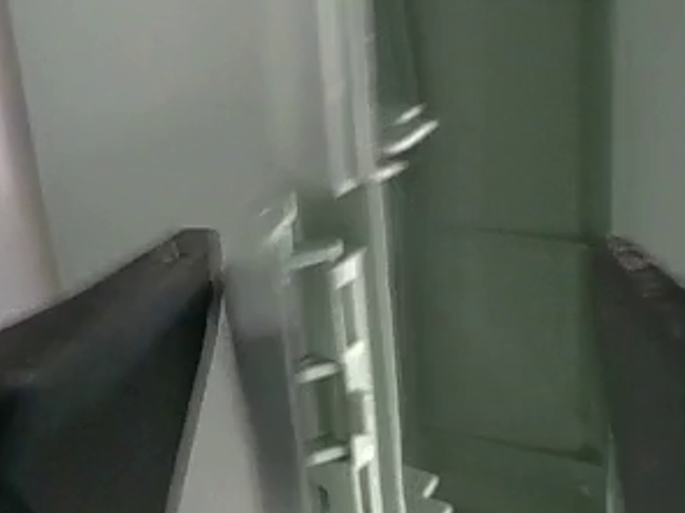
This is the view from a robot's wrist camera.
### How much distance separates the camera from the point at (x=61, y=112) in inches? Leave out the unit.
8.5

### How far away from the viewer does the point at (x=316, y=302) sit in inches? Leave out the unit.
6.4

### Which one is closer to the lens, the point at (x=170, y=437) or the point at (x=303, y=96), in this image?
point at (x=170, y=437)

### Which is closest to the camera between the point at (x=112, y=372) and the point at (x=198, y=98)?
point at (x=112, y=372)

### Compute the depth of the point at (x=330, y=316) in camera coordinates. Give it in inches. Leave out the unit.
6.4

### Compute the norm of the vector from the point at (x=198, y=98) to the point at (x=303, y=96). Give it in inches. Leave out the unit.
1.1

